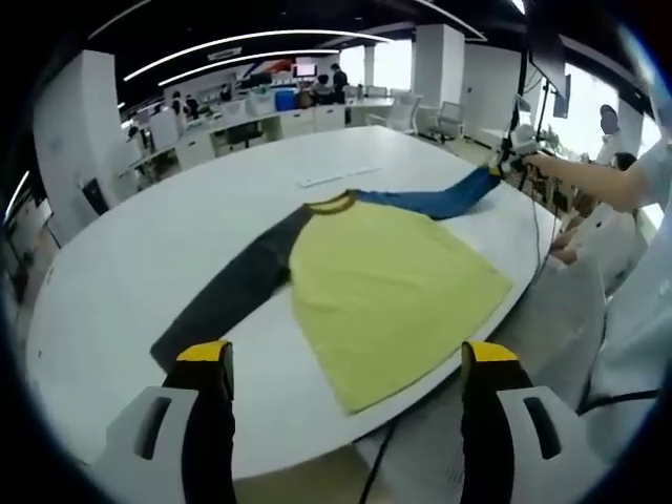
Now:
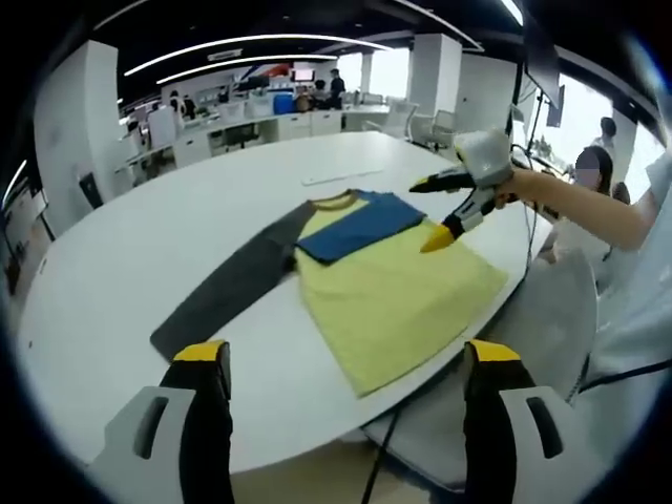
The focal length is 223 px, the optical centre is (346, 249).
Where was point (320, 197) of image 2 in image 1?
[318, 200]
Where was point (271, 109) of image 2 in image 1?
[273, 106]
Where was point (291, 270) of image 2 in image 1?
[285, 280]
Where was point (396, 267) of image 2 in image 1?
[393, 275]
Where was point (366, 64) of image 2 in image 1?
[369, 57]
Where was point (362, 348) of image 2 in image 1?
[354, 363]
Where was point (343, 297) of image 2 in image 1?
[337, 310]
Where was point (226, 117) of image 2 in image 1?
[227, 116]
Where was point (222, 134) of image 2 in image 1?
[224, 134]
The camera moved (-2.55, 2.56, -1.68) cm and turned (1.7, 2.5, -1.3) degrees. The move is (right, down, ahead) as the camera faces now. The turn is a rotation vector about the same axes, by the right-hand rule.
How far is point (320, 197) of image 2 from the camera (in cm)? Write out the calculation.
In image 1: (318, 200)
Lens distortion: small
Corrected for the turn = (318, 200) rotated by (-1.7, -2.5, 1.3) degrees = (309, 206)
Parallax in x = 309 − 320 = -11 px
Pixels from centre = 309 − 346 = -37 px
Depth = (focal length × move right − pixels from centre × move ahead) / parallax = (223 × (-2.55) − (-37) × (-1.68)) / (-11) = (-568.65 − 62.16) / (-11) = -630.81 / (-11) = 57.3 cm
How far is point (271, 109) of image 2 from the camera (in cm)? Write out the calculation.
In image 1: (273, 106)
Lens distortion: too large to triangulate
Depth by eye ≈ 205.0 cm
